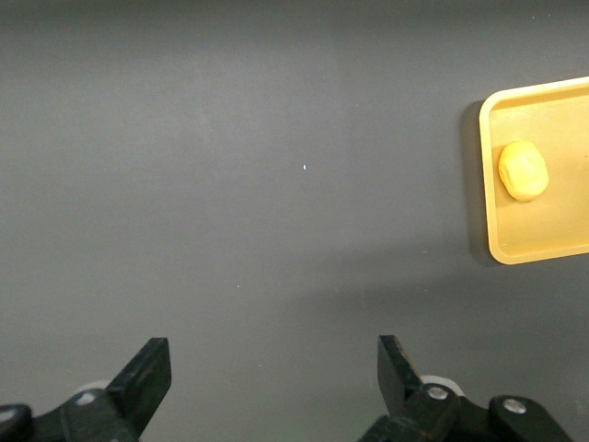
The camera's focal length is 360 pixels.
Q1. From the viewpoint of this shot, is the surface at [157, 98] under 20 cm away?
Options: No | Yes
A1. No

Q2. Which is closest to the camera between the surface at [246, 161] and the surface at [123, 402]?
Options: the surface at [246, 161] | the surface at [123, 402]
A2. the surface at [123, 402]

Q3. How far is the surface at [212, 103] from me, looking through this camera?
Options: 28.7 cm | 54.1 cm
A3. 54.1 cm

Q4. What's the depth of the surface at [222, 351] in this frame?
Options: 27.7 cm | 129.7 cm | 280.5 cm | 59.9 cm
A4. 59.9 cm

Q5. If you stretched a string from the surface at [246, 161] straight to the surface at [123, 402], how long would it be?
Options: 88.9 cm | 321.7 cm | 46.7 cm | 169.1 cm
A5. 46.7 cm

Q6. Let me know the depth of the surface at [232, 320].
Options: 59.1 cm | 96.1 cm | 36.4 cm | 156.3 cm
A6. 59.1 cm

Q7. Depth estimate for the surface at [101, 99], please.
Options: 53.8 cm | 111.1 cm | 77.3 cm
A7. 53.8 cm

